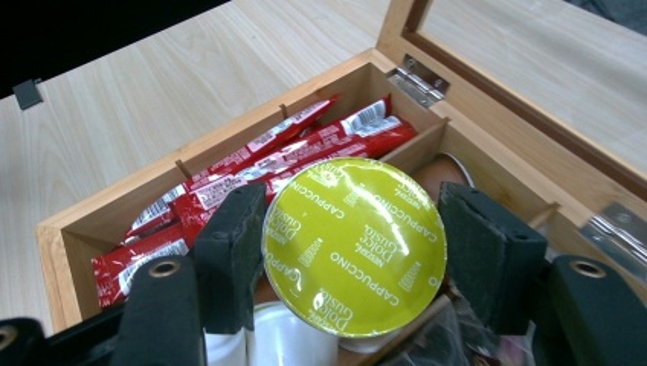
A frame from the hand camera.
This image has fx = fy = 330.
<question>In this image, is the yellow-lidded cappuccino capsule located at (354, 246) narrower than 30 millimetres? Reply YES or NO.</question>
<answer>NO</answer>
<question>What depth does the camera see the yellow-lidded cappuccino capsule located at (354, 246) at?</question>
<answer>~0.084 metres</answer>
